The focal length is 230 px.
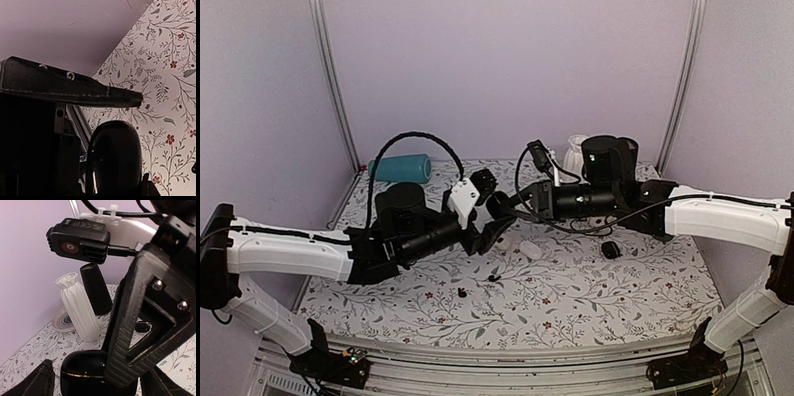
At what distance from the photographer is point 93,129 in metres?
0.57

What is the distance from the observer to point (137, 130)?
0.46 meters

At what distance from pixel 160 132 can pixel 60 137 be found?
0.978ft

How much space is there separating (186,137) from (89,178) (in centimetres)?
32.9

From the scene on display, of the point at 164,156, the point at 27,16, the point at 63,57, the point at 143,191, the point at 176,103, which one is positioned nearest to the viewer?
the point at 143,191

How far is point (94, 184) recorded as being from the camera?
81 mm

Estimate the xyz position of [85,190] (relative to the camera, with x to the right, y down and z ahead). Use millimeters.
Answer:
(-5, 36, 84)

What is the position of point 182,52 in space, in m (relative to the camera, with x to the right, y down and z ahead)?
(0.179, -0.095, 0.458)

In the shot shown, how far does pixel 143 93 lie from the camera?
0.50m

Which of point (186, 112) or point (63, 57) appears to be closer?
point (186, 112)

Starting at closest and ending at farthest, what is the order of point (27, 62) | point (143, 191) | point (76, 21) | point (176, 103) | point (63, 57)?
point (143, 191), point (27, 62), point (176, 103), point (76, 21), point (63, 57)

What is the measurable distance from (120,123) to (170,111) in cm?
35.5

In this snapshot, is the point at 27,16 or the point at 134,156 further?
the point at 27,16

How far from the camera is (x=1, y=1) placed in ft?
1.82

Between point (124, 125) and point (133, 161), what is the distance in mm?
15

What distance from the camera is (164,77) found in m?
0.47

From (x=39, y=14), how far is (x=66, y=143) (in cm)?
54.2

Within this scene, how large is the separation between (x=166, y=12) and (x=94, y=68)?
12.11 inches

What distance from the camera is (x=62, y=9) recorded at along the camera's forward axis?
2.046ft

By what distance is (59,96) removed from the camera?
0.380ft

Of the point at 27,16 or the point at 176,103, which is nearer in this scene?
the point at 176,103

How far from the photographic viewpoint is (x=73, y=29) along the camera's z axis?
0.67 metres

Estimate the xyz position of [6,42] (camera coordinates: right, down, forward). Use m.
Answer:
(-0.269, -0.156, 0.619)
